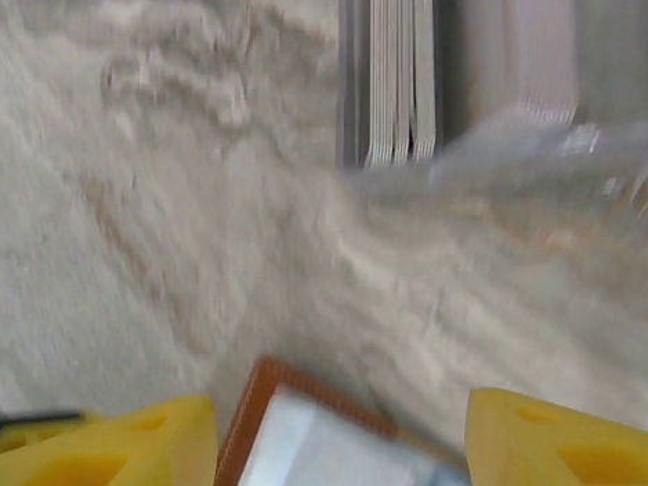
Q: Please report the distance between the lens and the spot at pixel (296,94). Answer in cm.
A: 22.5 centimeters.
Q: Please report the distance between the lens and the spot at pixel (54,213). Answer in cm.
A: 29.5 centimeters.
Q: Please report the distance between the lens and the spot at pixel (111,274). Answer in cm.
A: 27.1 centimeters.
Q: Please report the distance between the lens and the spot at pixel (249,229). Answer in cm.
A: 23.2 centimeters.
Q: Please report the distance between the lens and the spot at pixel (156,285). Answer in cm.
A: 25.6 centimeters.
Q: Please report the distance between the lens and the spot at pixel (578,21). Answer in cm.
A: 17.3 centimeters.
